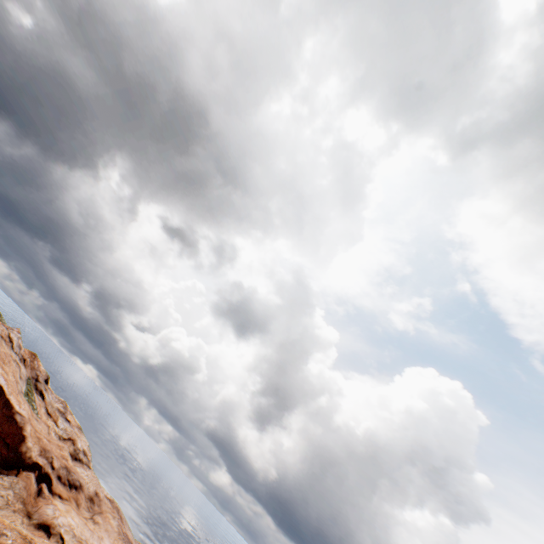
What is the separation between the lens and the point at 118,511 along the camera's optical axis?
132ft

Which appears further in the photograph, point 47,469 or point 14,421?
point 47,469

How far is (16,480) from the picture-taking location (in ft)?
94.1

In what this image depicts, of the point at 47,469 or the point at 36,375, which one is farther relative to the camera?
the point at 36,375

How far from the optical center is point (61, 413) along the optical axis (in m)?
46.7

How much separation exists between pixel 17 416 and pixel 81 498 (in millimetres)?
14526

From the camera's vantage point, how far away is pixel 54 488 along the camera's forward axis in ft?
106

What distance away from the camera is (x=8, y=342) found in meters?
39.0

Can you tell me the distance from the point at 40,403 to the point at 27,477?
53.8 ft

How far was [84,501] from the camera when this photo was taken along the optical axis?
3559 cm

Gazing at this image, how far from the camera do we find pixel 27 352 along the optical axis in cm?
4431

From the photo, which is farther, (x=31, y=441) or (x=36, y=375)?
(x=36, y=375)

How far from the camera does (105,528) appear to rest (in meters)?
35.7

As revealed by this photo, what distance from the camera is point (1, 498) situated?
85.7 ft

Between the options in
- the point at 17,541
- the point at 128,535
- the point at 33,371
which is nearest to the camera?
the point at 17,541

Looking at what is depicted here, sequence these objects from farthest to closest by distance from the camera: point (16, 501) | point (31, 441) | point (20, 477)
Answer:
point (31, 441), point (20, 477), point (16, 501)

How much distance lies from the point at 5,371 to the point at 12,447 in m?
8.54

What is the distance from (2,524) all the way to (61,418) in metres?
26.1

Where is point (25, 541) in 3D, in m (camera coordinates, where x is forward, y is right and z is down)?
(23.75, -21.56, 23.56)

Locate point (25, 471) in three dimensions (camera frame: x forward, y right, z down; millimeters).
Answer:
(29938, -27178, 21939)

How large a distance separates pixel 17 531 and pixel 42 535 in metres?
5.00

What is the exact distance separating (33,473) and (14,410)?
748 cm

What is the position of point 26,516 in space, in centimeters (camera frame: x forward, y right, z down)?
(2766, -2493, 2485)
